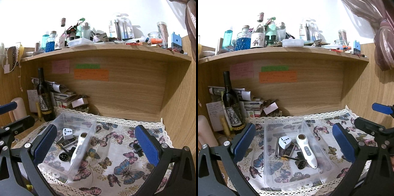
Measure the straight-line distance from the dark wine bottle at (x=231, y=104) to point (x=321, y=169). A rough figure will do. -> 39 centimetres
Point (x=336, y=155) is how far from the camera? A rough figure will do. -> 26 centimetres
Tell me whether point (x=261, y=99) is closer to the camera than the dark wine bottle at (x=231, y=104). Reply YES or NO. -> NO
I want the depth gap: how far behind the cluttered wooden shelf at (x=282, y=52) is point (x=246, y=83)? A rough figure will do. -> 19 centimetres
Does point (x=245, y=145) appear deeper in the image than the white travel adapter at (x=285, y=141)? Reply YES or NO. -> NO
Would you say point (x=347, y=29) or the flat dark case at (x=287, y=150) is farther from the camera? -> Point (x=347, y=29)
